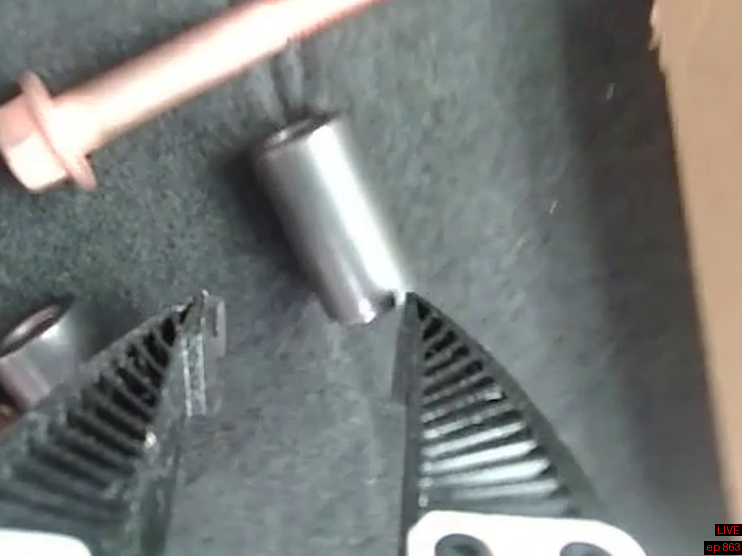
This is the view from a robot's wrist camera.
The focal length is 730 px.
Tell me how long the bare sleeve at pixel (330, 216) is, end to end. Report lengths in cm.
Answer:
3.5
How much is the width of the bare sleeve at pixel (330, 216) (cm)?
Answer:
1.7
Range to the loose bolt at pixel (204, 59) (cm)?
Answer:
11.4
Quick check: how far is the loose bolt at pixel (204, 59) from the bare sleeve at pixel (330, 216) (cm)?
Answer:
3.2
